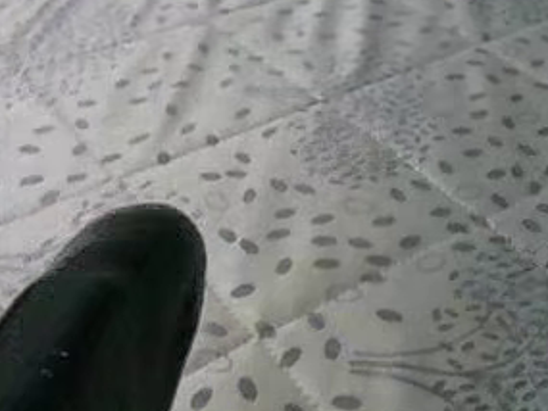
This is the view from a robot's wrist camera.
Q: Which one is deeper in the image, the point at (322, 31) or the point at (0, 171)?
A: the point at (322, 31)
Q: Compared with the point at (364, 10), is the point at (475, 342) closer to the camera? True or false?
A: true
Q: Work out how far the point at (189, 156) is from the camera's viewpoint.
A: 33.0 centimeters
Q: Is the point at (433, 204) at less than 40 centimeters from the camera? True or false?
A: true
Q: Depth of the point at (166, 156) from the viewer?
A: 33.1 centimeters
